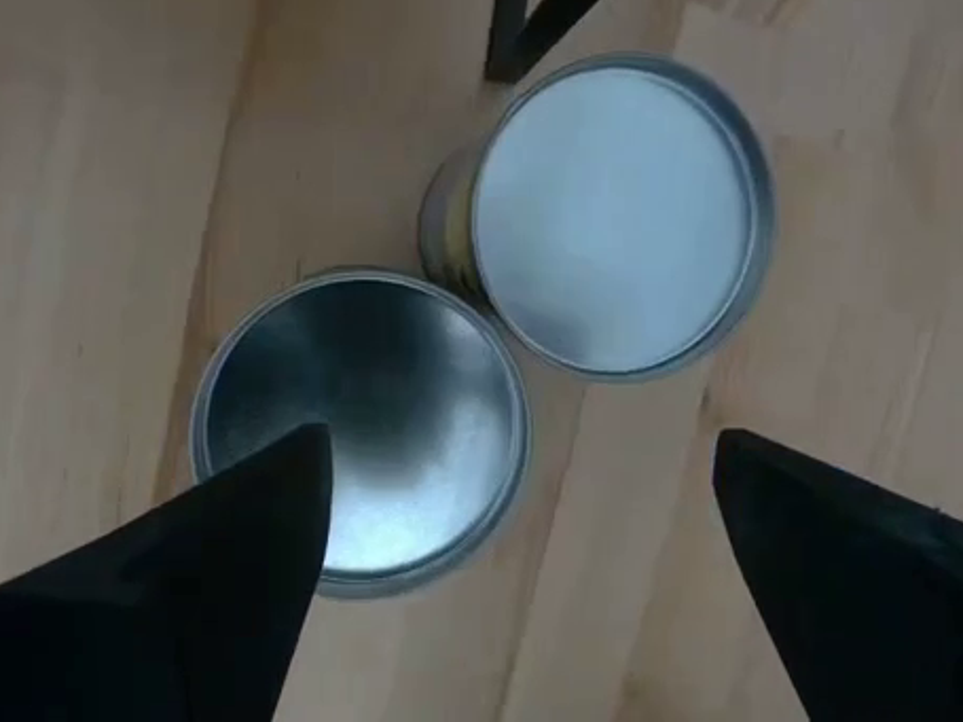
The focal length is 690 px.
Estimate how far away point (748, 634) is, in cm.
27.6
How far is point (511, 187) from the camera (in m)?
0.139
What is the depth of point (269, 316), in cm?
13.3
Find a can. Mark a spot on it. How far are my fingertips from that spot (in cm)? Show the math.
Where the fingertips would meet: at (539, 467), depth ≈ 11.0 cm
Can: at (595, 212), depth ≈ 14.4 cm
Forward = object depth − fingertip depth = 14.4 − 11.0 = 3.4 cm
Right of the fingertips ≈ 1.5 cm
Down from the fingertips ≈ -4.7 cm
Total distance = √(forward² + right² + down²) = √(3.4² + 1.5² + (-4.7)²) = 6.0 cm
